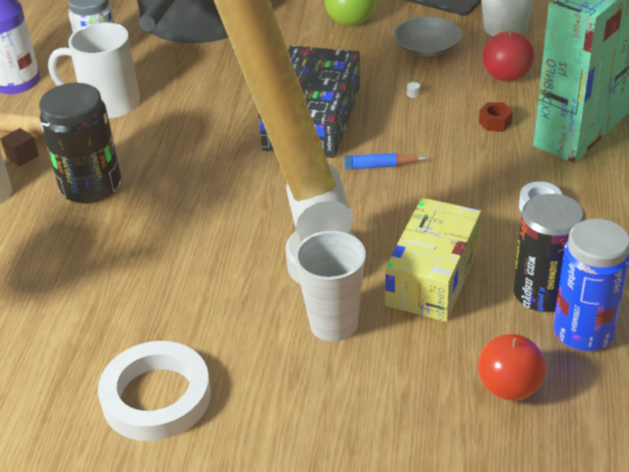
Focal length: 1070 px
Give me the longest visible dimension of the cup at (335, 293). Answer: 0.119 meters
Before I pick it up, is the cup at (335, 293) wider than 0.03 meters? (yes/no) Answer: yes
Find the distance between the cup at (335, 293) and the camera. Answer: 1.099 meters
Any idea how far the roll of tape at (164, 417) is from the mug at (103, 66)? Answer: 0.567 meters
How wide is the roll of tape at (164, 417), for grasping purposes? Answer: 0.110 meters
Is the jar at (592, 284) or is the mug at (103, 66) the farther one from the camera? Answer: the mug
